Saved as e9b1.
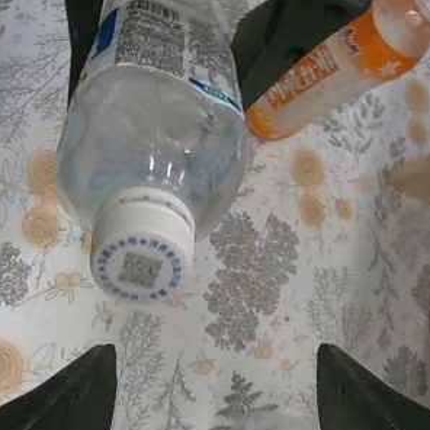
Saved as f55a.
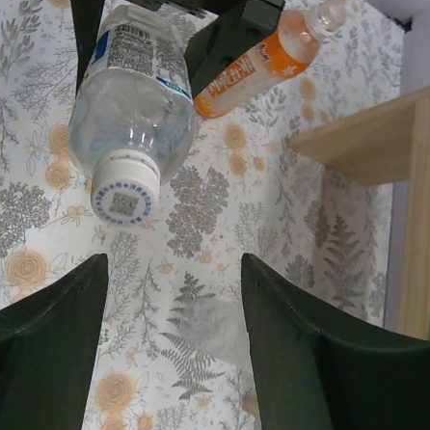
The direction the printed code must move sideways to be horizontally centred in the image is right.
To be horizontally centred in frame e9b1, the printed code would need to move right.
